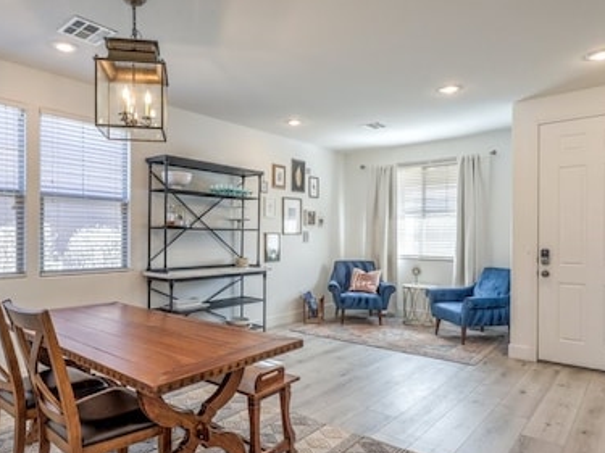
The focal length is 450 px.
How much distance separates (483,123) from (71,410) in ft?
17.1

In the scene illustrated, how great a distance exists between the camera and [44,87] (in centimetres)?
345

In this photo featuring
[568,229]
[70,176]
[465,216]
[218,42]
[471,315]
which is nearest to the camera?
[218,42]

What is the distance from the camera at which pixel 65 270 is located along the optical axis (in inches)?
141

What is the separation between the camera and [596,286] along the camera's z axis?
14.0ft

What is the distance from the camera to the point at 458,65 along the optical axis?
3.60m

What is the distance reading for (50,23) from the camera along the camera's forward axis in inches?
103

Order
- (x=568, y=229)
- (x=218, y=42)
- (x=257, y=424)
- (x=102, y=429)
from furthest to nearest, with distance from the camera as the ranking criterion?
(x=568, y=229)
(x=218, y=42)
(x=257, y=424)
(x=102, y=429)

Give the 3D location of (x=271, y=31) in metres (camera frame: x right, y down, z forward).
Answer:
(-0.21, -1.26, 2.88)

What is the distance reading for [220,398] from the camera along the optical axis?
2.03m

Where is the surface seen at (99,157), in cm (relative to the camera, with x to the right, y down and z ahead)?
(-185, -63, 387)

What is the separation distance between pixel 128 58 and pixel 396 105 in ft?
10.3

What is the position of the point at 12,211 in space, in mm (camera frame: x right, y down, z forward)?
(-2277, -113, 3261)

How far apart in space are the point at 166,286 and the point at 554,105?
4.05 m

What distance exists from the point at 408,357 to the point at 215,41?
3452mm

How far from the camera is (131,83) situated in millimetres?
2237

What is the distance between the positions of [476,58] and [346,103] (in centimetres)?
140

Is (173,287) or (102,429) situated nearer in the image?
(102,429)

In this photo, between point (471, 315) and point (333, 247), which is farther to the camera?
point (333, 247)

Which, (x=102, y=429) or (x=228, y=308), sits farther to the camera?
(x=228, y=308)

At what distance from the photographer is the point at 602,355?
424cm

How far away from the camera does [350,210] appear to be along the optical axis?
724cm

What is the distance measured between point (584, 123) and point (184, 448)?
14.0 feet
